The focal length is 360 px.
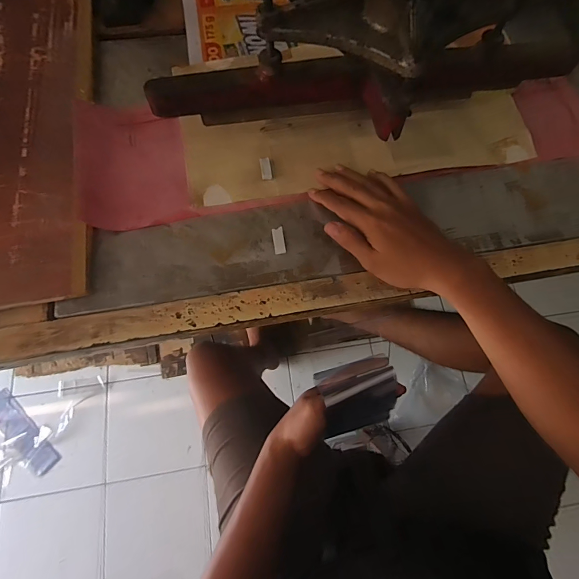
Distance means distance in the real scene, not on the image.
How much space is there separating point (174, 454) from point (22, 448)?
0.47 meters

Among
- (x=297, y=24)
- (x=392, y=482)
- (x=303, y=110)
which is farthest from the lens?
(x=392, y=482)

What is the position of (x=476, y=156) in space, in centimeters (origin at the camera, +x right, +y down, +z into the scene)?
(24.3, -17.4, 45.4)

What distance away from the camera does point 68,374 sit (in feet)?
4.08

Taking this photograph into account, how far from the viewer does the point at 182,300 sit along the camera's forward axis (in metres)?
0.39

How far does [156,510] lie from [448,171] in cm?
131.5

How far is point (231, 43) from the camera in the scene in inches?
20.24

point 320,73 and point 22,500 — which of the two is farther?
point 22,500

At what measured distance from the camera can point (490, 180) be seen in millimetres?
439

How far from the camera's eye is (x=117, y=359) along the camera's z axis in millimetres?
1241

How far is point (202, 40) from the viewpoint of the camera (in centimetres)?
51.2

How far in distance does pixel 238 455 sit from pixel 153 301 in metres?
0.33

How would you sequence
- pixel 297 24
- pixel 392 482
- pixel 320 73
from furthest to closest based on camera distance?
1. pixel 392 482
2. pixel 320 73
3. pixel 297 24

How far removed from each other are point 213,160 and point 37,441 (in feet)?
3.97

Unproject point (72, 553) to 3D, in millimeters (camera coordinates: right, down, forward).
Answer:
(-641, 783, 1098)

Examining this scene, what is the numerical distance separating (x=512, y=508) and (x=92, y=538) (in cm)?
116.2

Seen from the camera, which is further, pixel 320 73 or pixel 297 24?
pixel 320 73

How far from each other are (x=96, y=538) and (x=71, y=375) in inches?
19.69

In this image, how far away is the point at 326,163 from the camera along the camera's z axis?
0.44 meters

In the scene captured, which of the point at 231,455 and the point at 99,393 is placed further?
the point at 99,393

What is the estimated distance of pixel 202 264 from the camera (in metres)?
0.40

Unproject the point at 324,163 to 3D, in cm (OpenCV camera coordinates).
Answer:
(4.3, -15.7, 44.1)

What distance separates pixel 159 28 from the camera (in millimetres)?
522
